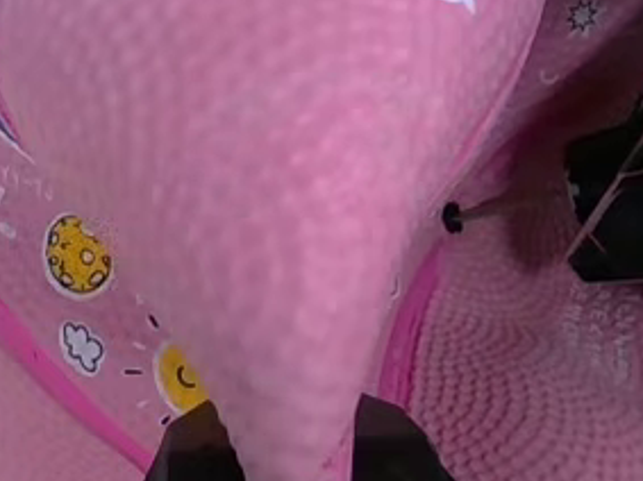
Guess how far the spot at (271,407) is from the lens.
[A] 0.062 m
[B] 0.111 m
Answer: [A]
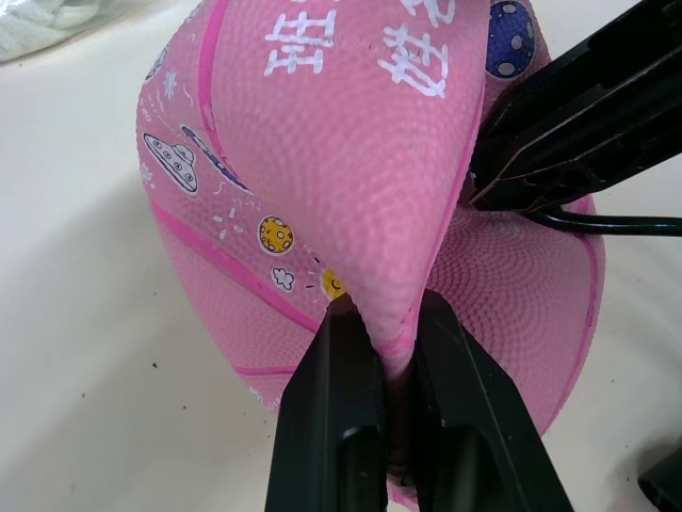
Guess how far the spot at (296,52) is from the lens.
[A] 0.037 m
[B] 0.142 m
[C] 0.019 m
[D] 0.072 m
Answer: [D]
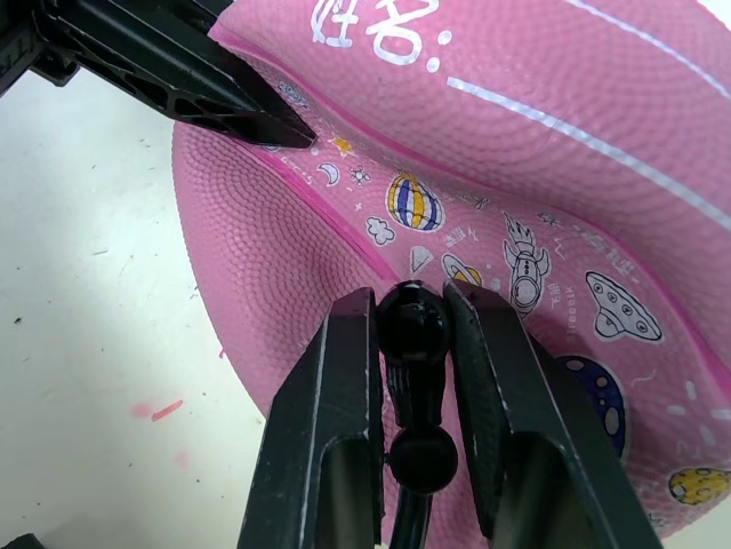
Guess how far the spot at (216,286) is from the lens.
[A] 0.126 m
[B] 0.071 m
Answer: [A]
